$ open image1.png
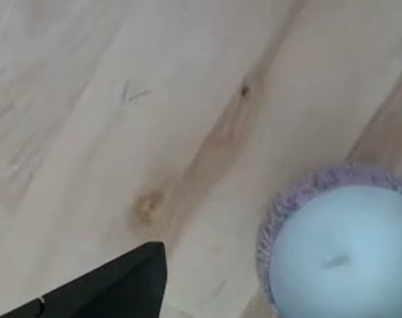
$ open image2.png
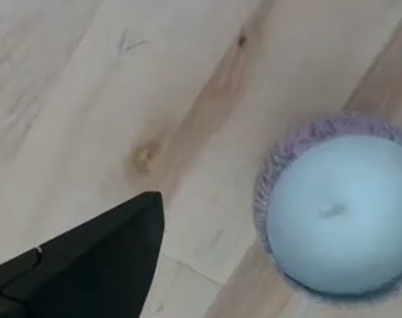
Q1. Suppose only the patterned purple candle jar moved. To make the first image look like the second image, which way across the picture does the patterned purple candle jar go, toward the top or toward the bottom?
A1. Toward the top.

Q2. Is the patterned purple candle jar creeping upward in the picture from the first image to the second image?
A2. Yes.

